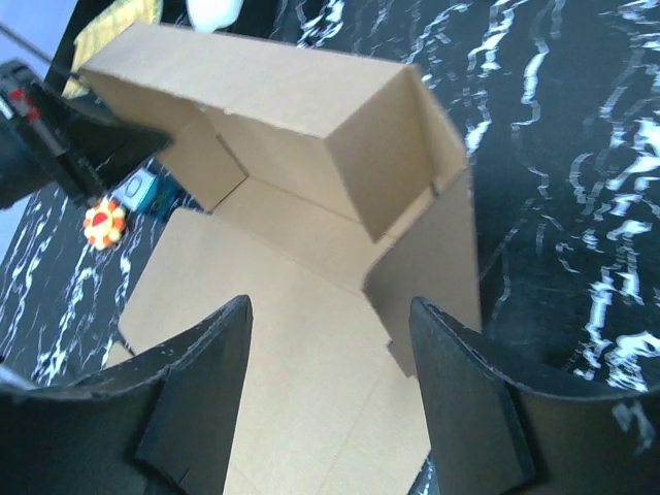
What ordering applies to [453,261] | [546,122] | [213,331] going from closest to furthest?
[213,331]
[453,261]
[546,122]

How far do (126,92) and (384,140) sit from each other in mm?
228

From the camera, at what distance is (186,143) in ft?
1.22

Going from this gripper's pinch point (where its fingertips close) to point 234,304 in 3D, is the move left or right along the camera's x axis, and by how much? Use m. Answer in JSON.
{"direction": "left", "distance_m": 0.031}

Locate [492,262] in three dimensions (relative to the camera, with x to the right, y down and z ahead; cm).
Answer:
(12.0, 0.8, 30.5)

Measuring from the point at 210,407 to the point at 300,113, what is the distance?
0.423 feet

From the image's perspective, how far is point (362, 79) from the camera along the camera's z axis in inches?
6.95

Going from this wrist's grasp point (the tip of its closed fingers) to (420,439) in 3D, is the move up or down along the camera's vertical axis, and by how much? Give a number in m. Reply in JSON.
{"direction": "down", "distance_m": 0.116}

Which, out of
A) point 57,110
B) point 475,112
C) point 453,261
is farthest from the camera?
point 475,112

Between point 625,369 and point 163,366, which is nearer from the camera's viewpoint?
point 163,366

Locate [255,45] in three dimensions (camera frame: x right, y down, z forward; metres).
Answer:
(-0.044, -0.115, 0.224)

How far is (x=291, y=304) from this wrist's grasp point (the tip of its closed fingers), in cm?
22.9

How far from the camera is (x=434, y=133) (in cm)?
18.8

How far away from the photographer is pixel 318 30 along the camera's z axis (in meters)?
0.47

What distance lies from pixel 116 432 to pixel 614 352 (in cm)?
29.1

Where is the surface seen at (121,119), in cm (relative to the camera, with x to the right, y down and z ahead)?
(-17.4, -10.9, 32.7)

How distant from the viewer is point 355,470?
30.3cm

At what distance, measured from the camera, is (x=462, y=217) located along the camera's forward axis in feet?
0.57

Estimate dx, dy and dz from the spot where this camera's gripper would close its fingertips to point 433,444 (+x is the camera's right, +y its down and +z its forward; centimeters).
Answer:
(3.0, 3.6, -3.4)

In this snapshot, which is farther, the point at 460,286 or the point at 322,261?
the point at 322,261

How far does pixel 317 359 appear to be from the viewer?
34.6cm

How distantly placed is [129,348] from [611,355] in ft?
1.51

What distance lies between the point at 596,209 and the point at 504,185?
0.07 meters

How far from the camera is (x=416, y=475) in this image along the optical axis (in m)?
0.28

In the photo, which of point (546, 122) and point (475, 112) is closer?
point (546, 122)

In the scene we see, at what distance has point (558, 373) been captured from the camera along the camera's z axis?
0.258 feet

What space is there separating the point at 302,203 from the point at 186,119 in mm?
131
